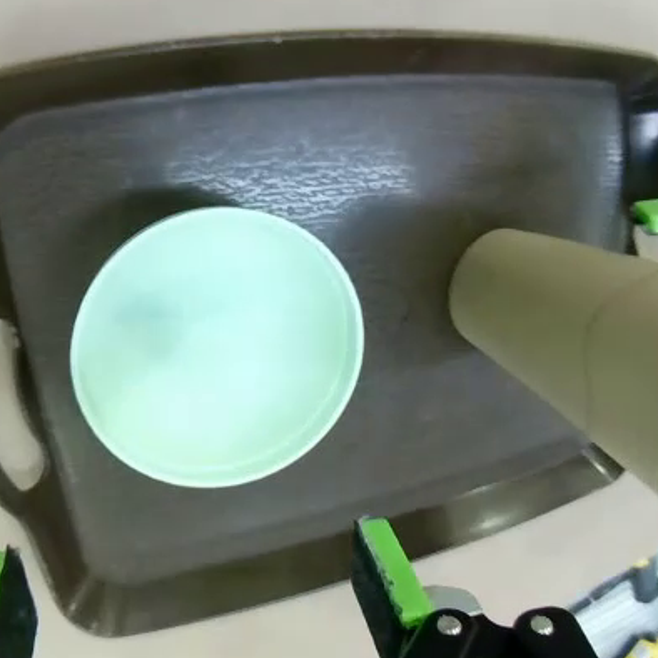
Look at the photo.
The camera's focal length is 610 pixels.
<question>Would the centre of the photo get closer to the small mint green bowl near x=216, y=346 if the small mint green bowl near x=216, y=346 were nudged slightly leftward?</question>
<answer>no</answer>
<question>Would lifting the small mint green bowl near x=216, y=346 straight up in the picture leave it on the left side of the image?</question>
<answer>yes</answer>
